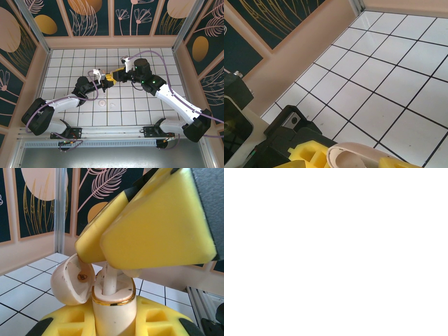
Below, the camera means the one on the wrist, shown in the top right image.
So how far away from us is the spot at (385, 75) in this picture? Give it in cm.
51.7 cm
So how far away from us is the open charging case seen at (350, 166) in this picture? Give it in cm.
10.1 cm
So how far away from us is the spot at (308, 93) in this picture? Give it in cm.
62.2 cm
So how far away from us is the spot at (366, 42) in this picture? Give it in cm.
65.2 cm
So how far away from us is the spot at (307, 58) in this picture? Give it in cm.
76.7 cm
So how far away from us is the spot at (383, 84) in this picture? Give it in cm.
50.0 cm
